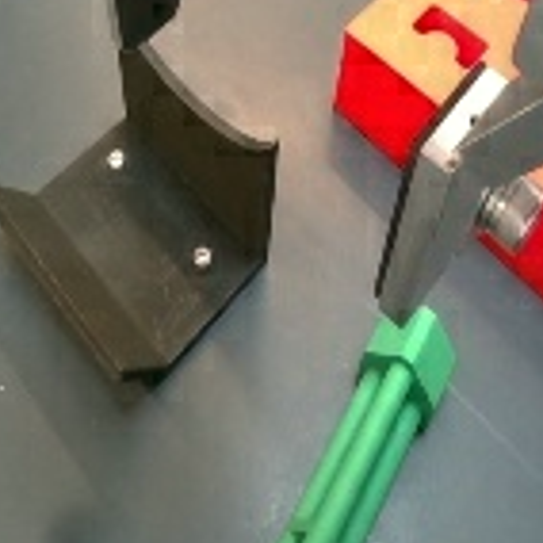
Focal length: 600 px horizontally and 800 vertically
The range from the camera to the fixture at <131, 238> is 335 mm.
The camera is separated from the surface at <223, 369> by 312 mm.
Looking through the camera, the surface at <323, 414> is about 306 mm away.
Seen from the camera, the surface at <281, 491> lies at a depth of 288 mm.
